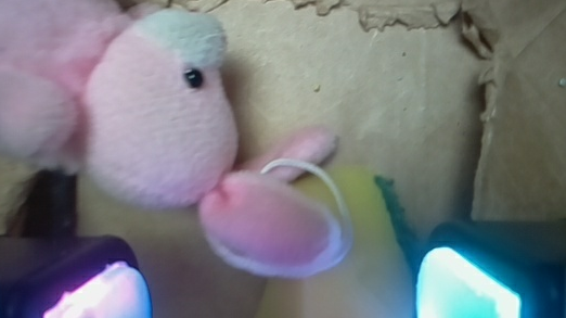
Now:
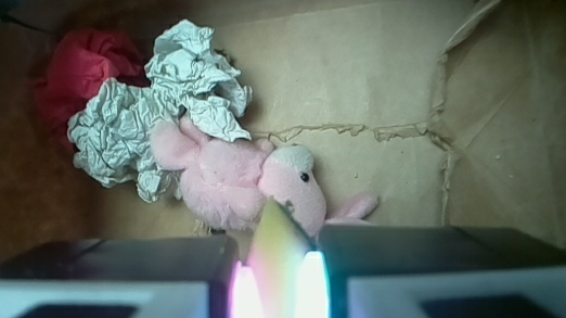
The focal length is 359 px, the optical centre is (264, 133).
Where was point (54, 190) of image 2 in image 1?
out of view
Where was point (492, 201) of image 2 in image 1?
[544, 156]
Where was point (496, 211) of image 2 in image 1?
[547, 173]
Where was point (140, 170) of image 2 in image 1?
out of view
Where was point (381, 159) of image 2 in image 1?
[365, 62]
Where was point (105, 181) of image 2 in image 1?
out of view
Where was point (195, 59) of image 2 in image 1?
out of view
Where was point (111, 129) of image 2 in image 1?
out of view
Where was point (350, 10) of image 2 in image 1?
out of view
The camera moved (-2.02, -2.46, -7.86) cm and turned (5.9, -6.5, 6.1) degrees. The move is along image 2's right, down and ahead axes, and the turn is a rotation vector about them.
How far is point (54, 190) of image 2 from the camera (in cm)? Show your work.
Same point in image 1: out of view, so can't triangulate
Depth ~ 17.4 cm
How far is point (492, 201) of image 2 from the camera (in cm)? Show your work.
Same point in image 1: (544, 156)
Lens distortion: too large to triangulate
Depth ~ 15.9 cm
